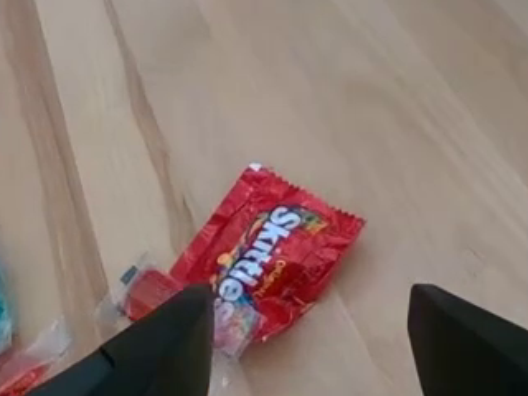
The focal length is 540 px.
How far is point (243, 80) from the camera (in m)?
0.286
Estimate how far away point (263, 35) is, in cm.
29.7
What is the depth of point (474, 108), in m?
0.252
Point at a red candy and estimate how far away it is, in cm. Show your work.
Location: (271, 243)
Opposite edges: (213, 214), (319, 294)
Apparent size = √((319 - 213)² + (294 - 214)²) = 133 px
Physical size ≈ 6.0 cm
Distance from the camera = focal length · physical size / apparent size = 540 · 6.0 / 133 = 24.4 cm
